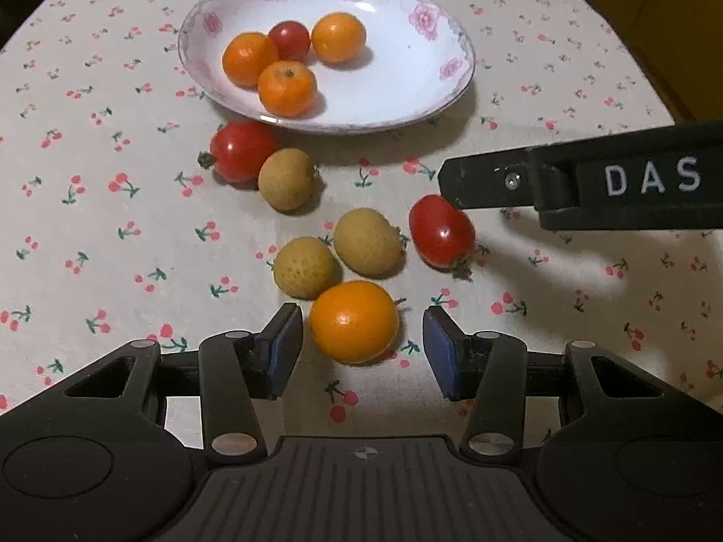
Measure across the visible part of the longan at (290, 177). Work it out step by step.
Actual size ≈ 3.2 cm
Opposite edges: (290, 148), (290, 214)
Size in the image = 214 - 148 = 66 px
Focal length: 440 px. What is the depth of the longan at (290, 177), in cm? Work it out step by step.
Depth = focal length × actual size / size in the image = 440 × 3.2 / 66 = 21.3 cm
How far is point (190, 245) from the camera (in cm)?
19.5
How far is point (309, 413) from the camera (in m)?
0.16
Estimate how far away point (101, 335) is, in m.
0.16
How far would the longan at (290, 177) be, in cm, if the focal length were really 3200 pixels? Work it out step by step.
Depth = focal length × actual size / size in the image = 3200 × 3.2 / 66 = 155.2 cm
